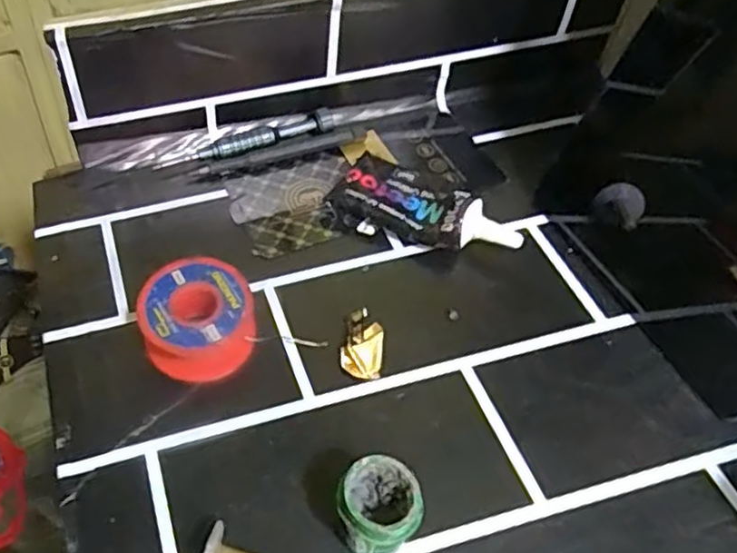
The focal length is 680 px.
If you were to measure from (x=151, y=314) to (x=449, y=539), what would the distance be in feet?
0.52

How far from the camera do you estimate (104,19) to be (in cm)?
32.9

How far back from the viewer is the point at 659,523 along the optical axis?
30.7 centimetres

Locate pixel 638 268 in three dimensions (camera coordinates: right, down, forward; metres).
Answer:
(0.185, -0.008, 0.529)

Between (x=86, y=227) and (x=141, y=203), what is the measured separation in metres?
0.03

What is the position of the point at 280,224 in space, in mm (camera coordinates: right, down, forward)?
(-51, -29, 378)

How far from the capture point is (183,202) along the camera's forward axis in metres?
0.38

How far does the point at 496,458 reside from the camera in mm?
314

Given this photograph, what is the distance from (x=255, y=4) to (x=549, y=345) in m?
0.23

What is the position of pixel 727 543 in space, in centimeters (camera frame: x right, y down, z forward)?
(13.6, 10.3, 30.6)

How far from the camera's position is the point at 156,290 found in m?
0.31

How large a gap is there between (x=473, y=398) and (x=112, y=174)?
0.23 metres

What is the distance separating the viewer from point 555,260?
38.9 cm

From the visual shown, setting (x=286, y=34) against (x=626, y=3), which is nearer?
(x=286, y=34)

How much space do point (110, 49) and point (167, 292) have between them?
0.14 m

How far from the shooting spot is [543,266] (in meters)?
0.38

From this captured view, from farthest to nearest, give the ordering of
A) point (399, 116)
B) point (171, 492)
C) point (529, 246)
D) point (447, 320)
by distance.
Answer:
point (399, 116) > point (529, 246) > point (447, 320) > point (171, 492)

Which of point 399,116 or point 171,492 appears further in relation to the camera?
point 399,116

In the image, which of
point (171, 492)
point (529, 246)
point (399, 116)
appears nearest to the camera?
point (171, 492)

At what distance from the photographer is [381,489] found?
27.5 centimetres

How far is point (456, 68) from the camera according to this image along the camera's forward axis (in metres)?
0.44

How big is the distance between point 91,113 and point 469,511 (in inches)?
11.00
